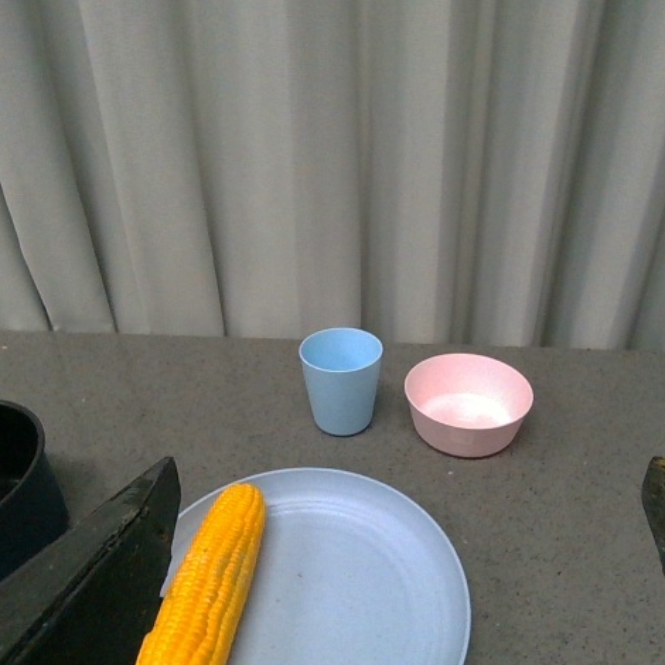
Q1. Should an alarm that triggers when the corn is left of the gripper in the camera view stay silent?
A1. no

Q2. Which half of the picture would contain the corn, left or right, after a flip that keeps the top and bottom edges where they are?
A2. right

